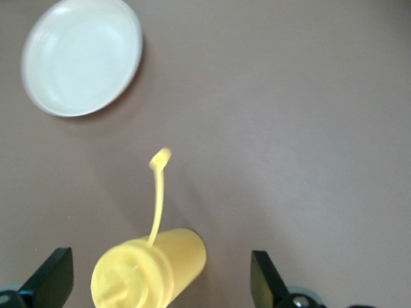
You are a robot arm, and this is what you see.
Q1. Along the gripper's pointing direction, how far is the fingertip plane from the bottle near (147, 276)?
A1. 2.1 inches.

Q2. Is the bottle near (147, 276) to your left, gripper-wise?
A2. Yes.

